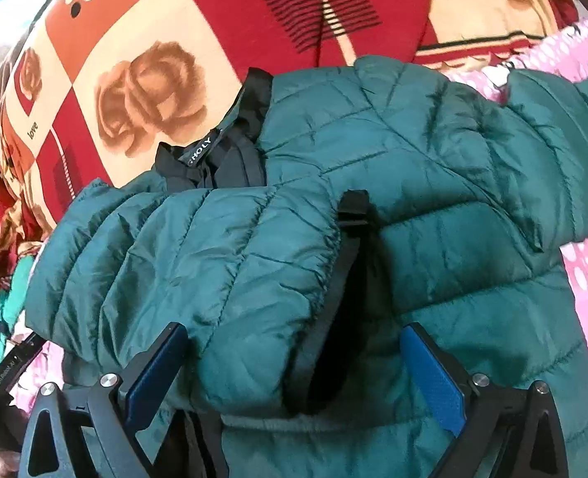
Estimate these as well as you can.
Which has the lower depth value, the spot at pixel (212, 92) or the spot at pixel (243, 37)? The spot at pixel (243, 37) sits closer.
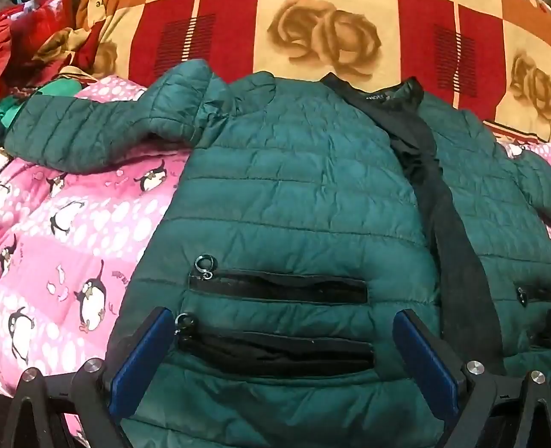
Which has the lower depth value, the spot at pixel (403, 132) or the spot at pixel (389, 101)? The spot at pixel (403, 132) sits closer.
